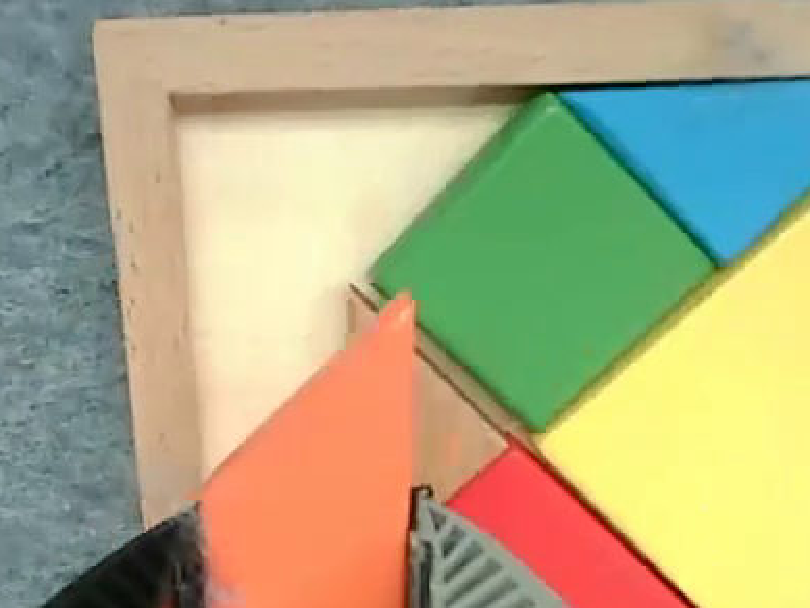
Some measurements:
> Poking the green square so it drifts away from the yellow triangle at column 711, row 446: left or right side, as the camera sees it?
right
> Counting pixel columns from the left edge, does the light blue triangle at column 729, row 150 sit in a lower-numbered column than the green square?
no
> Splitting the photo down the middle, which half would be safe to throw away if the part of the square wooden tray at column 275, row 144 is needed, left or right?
right
